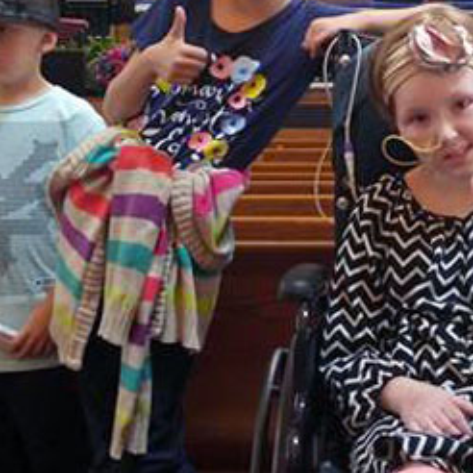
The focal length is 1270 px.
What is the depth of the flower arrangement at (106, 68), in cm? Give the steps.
Edge pixels: (130, 40), (94, 95)
Actual size ≈ 29.6 cm
Size in pixels = sqrt((130 - 94)^2 + (95 - 40)^2) = 66 px
Distance from the camera = focal length * actual size / size in pixels = 1270 * 29.6 / 66 = 569.6 cm
